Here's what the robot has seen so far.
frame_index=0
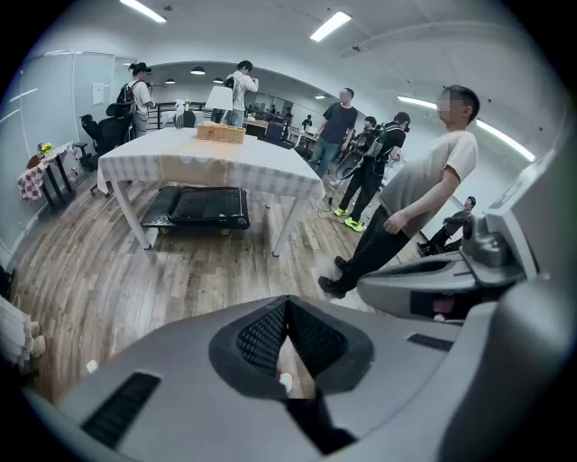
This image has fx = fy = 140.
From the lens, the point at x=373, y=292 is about 0.096 m away.
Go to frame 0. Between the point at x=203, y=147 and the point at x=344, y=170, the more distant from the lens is the point at x=344, y=170.
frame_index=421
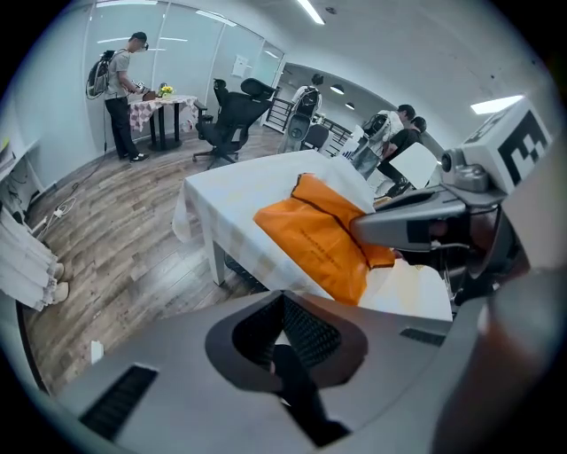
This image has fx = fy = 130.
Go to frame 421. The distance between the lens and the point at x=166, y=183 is 1.014 m.
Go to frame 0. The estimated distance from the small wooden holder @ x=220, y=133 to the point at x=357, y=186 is 1.535 m.
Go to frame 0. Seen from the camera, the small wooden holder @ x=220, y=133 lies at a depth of 0.631 m.
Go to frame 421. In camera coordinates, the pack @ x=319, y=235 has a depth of 0.126 m.
